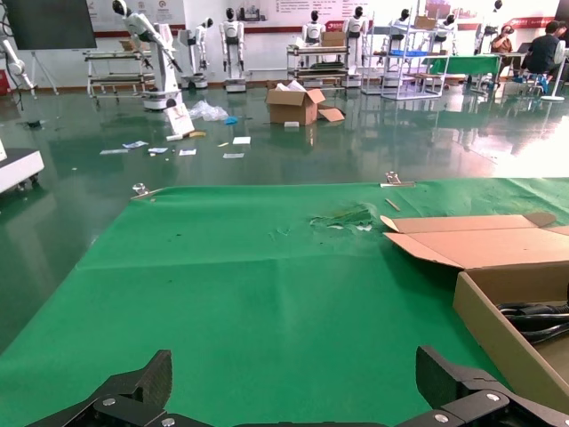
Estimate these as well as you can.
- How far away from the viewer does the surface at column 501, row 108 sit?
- About 455 centimeters.
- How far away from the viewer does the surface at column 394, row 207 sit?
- About 68 centimeters.
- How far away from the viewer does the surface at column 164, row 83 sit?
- About 483 centimeters.
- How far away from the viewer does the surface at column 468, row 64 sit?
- About 492 centimeters.
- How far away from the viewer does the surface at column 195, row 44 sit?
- About 527 centimeters.
